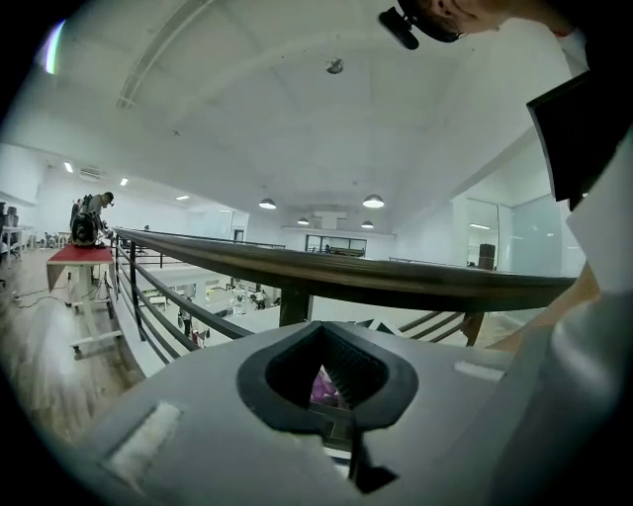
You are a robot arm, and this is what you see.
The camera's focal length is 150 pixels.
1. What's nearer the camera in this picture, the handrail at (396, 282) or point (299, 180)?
The handrail at (396, 282)
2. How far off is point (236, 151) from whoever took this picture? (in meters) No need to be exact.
3.52 m
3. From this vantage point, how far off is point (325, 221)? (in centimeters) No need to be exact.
642 cm
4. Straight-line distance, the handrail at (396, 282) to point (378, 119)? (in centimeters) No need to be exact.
342 cm
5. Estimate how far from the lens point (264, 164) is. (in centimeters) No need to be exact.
421 cm
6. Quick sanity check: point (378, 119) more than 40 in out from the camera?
Yes
